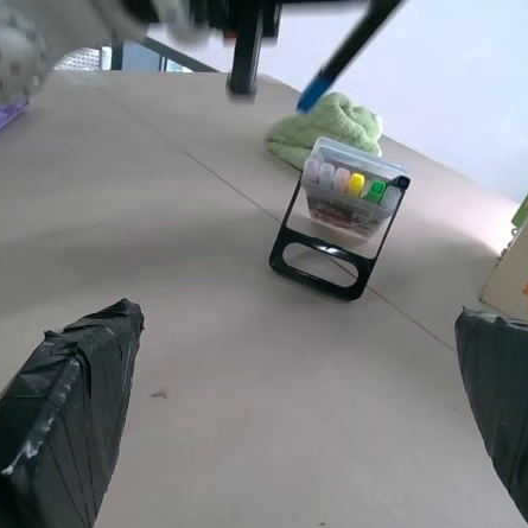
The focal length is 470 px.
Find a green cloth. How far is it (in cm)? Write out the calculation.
Location: (339, 119)
Edge pixels: (266, 139), (380, 119)
Apparent span = √((380 - 266)² + (139 - 119)²) = 116 px
Physical span ≈ 13.7 cm
Distance = focal length × physical span / apparent span = 470 × 13.7 / 116 = 55.5 cm
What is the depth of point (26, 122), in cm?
48.9
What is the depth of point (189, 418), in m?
0.246
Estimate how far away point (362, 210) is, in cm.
34.4
